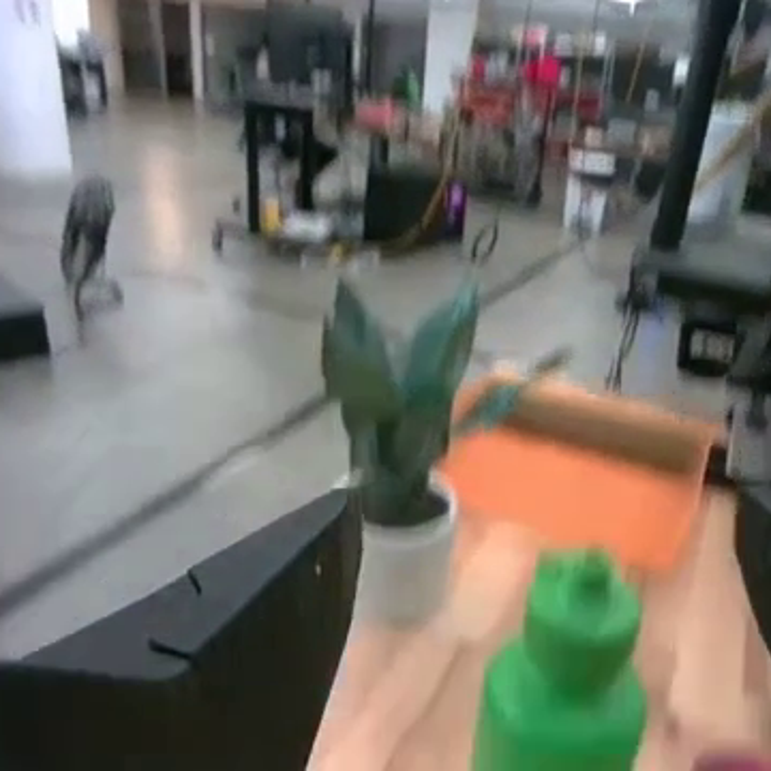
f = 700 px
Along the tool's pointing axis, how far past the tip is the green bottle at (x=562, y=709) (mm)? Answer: 117
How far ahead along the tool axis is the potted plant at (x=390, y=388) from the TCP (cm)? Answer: 30.6
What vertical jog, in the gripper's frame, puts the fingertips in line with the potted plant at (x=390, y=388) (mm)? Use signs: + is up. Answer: -89
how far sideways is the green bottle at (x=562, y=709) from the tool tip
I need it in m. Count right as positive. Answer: +0.018
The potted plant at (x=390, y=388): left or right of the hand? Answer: left
